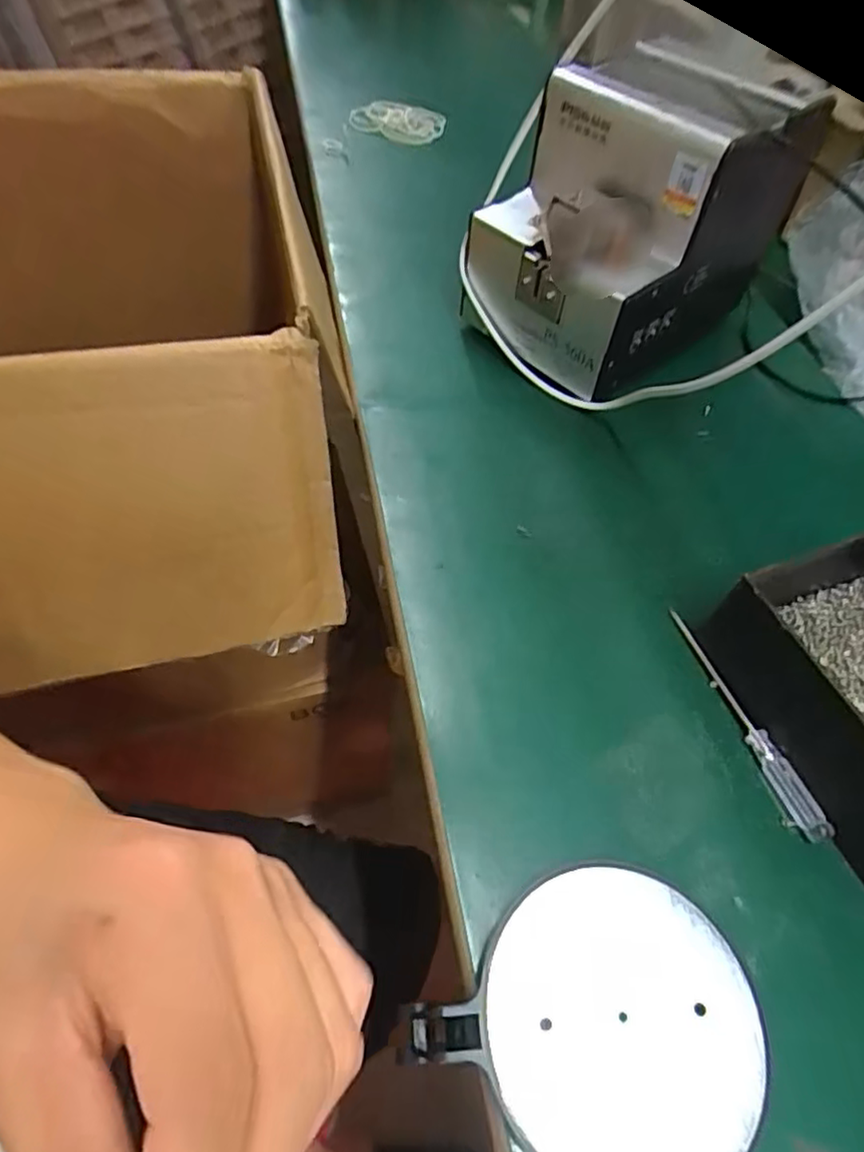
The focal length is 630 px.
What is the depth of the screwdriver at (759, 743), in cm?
29.4
